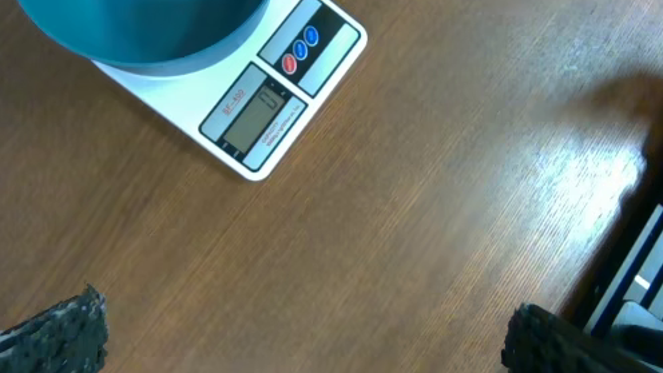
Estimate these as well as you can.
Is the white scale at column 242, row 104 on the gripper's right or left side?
left

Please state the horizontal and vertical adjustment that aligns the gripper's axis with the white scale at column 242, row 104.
left 5.4 cm / down 2.9 cm

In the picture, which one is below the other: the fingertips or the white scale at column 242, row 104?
the fingertips

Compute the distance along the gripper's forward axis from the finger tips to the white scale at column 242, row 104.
about 24.9 cm

